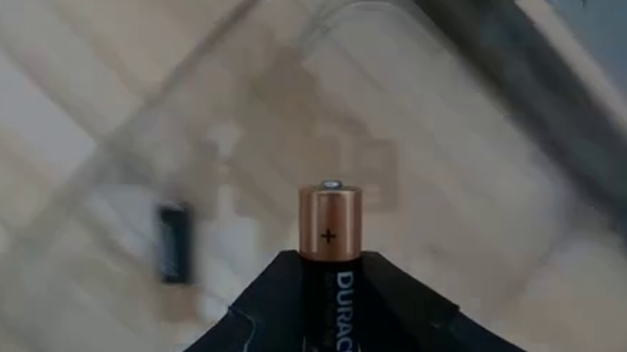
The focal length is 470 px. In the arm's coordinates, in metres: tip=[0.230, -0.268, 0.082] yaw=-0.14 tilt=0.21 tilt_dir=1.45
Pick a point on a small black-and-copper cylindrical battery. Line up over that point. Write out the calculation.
Small black-and-copper cylindrical battery: pixel (329, 198)
Spot straight below the gripper: (323, 271)
Error right in the image ≈ 0.000 m
Error up in the image ≈ 0.019 m
Image right, in the arm's axes = (cos(yaw), sin(yaw)) = (cos(-0.14), sin(-0.14)) = (0.990, -0.140)
Image up, in the arm's axes = (-sin(yaw), cos(yaw)) = (0.140, 0.990)
Move = error right · image right + error up · image up = 0.000 · (0.990, -0.140) + 0.019 · (0.140, 0.990) = (0.003, 0.019) m
New position = tip + move = (0.230, -0.268) + (0.003, 0.019) = (0.233, -0.249) m
Distance to move = √(0.003² + 0.019²) = 0.019 m
Already lined up (within 0.02 m)? 0.019 < 0.02, so yes
